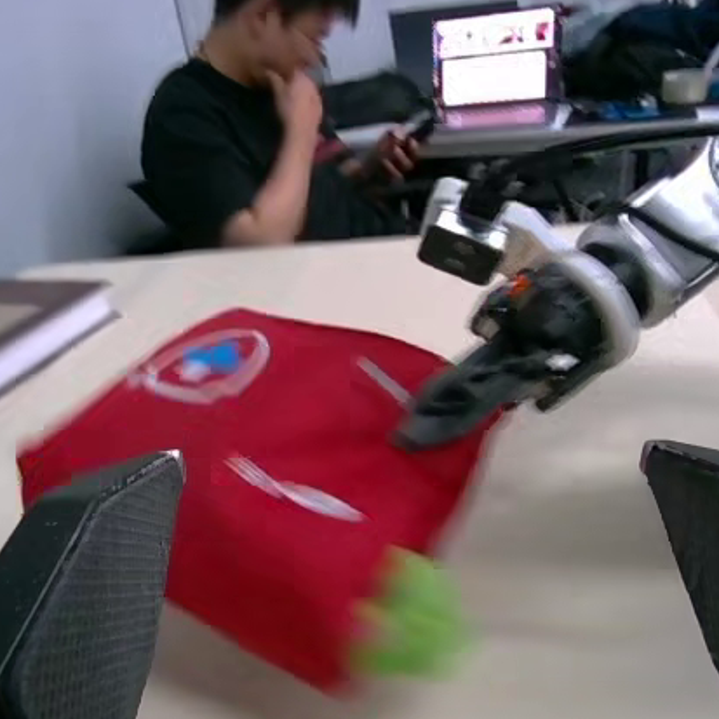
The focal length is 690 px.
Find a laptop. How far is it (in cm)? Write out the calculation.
Pixel: (498, 63)
Endpoints: (433, 70), (560, 66)
Apparent span = √((560 − 433)² + (70 − 66)²) = 127 px
Physical span ≈ 25.0 cm
Distance from the camera = focal length × physical span / apparent span = 690 × 25.0 / 127 = 135.8 cm
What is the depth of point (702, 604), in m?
0.089
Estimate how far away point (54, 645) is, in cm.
6.2
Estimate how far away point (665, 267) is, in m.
0.310
